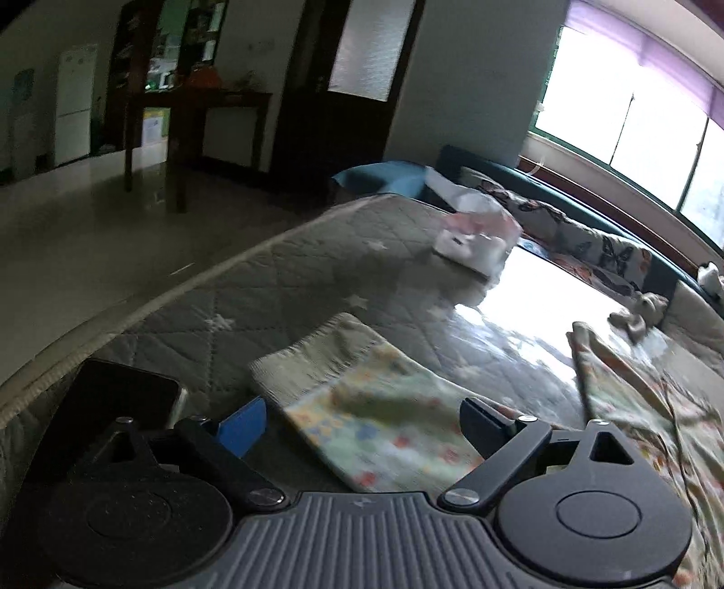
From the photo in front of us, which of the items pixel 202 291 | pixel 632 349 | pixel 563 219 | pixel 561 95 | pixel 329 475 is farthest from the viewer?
pixel 561 95

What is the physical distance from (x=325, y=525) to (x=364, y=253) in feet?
1.068

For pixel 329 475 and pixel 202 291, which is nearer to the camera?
pixel 329 475

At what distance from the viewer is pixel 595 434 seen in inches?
3.03

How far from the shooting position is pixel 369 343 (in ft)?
0.745

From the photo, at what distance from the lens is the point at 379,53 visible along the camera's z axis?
182.2cm

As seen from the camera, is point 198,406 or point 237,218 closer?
point 198,406

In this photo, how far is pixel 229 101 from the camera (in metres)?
1.720

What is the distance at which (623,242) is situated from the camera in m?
1.299

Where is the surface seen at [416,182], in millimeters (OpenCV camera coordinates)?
(245, -628, 1451)

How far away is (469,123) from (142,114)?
356.5 centimetres

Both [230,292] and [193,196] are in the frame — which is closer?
[230,292]

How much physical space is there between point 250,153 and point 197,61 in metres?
1.261

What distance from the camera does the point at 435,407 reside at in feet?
0.653

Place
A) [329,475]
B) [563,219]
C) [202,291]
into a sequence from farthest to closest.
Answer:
[563,219] → [202,291] → [329,475]

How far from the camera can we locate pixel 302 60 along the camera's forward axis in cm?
183.3

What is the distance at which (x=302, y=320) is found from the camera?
9.71 inches

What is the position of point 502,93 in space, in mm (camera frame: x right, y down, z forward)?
(761, -1229, 1418)

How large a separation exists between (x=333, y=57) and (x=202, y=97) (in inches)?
39.29

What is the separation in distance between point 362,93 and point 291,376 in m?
2.456

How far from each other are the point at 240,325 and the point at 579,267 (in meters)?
1.626

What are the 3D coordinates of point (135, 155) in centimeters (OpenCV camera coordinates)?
(-247.2, -177.1, 270.1)

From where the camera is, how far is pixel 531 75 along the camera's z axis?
50.83 inches
